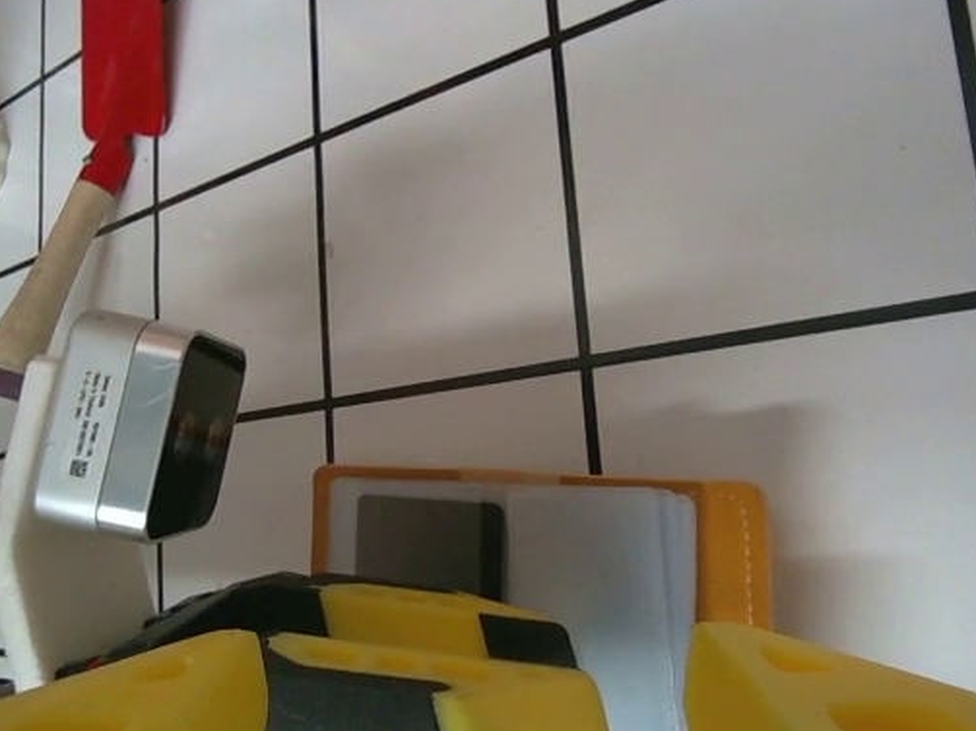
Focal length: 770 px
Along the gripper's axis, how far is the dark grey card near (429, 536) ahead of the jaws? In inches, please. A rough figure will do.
5 in
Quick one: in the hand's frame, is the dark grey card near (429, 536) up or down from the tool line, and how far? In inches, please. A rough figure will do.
down 3 in
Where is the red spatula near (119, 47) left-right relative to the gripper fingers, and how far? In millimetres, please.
left 158 mm
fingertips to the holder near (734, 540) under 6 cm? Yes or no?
no
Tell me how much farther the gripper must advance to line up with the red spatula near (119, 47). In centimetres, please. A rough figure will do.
31 cm
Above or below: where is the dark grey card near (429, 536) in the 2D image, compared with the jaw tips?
above
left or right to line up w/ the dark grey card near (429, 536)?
left
